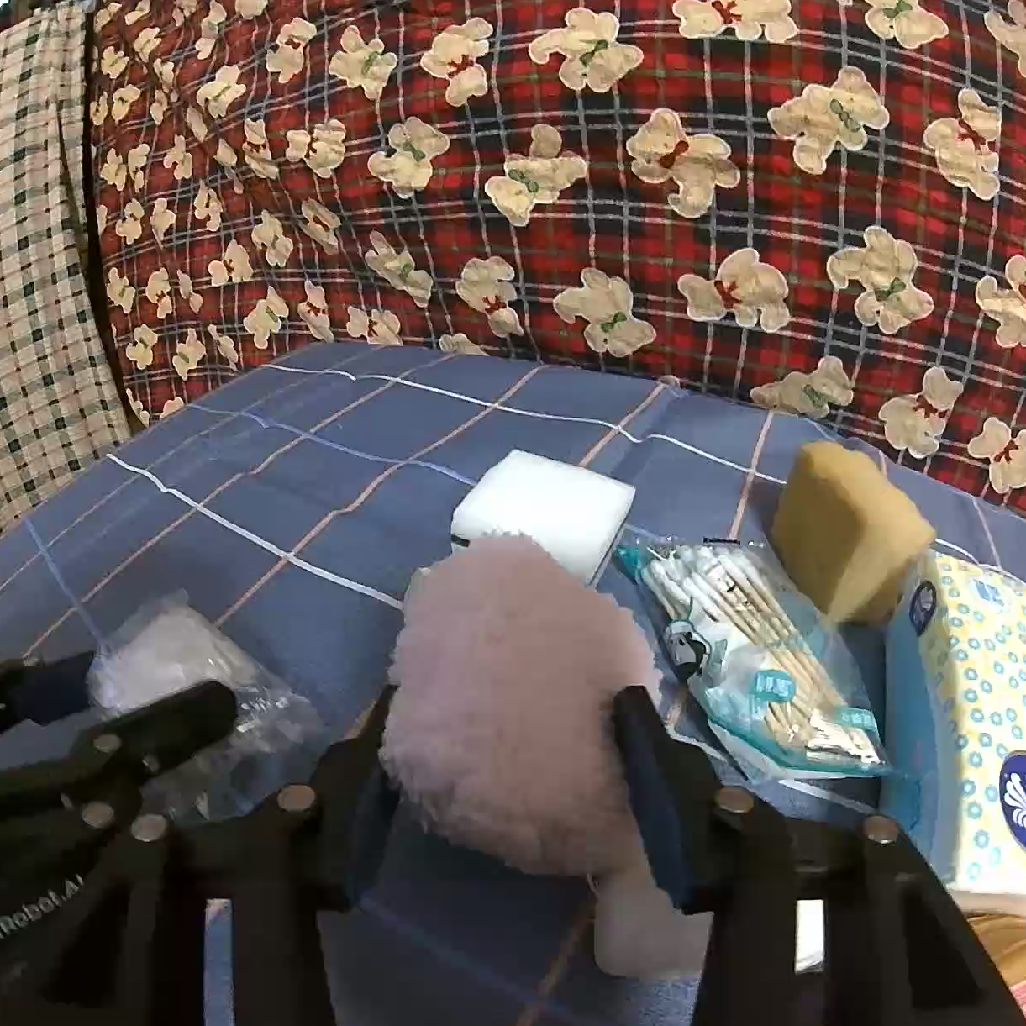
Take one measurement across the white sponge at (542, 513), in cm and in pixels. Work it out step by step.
True span ≈ 6.0 cm
Edges: (467, 494), (620, 533)
Span in pixels = √((620 − 467)² + (533 − 494)²) = 158 px
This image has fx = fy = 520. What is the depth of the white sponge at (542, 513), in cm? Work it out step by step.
Depth = focal length × true span / span in pixels = 520 × 6.0 / 158 = 19.7 cm
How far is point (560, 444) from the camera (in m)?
0.296
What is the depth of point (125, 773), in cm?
8.5
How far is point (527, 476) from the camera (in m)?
0.207
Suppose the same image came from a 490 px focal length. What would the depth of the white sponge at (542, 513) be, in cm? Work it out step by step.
Depth = focal length × true span / span in pixels = 490 × 6.0 / 158 = 18.6 cm
